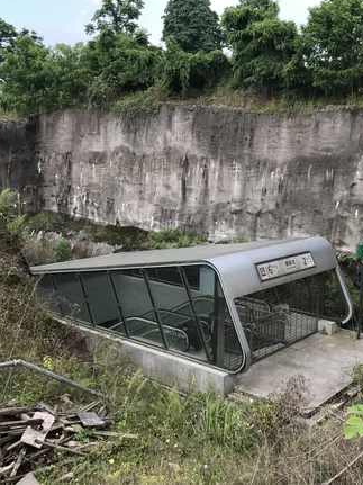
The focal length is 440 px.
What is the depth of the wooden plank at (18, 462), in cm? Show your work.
Edges: (24, 447), (12, 477)
Physical size ≈ 27.8 cm
Size in pixels = √((24 - 12)² + (477 - 447)²) = 32 px
Distance from the camera = focal length × physical size / size in pixels = 440 × 27.8 / 32 = 382.2 cm
